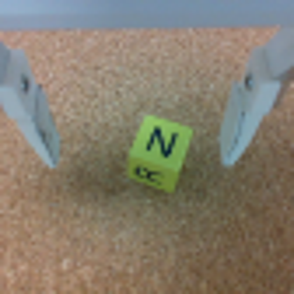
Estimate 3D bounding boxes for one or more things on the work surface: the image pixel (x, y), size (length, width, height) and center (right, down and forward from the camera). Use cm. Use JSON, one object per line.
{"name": "yellow letter cube", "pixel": [159, 148], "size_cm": [3.8, 3.5, 3.0], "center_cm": [0.9, 0.5, 25.5]}

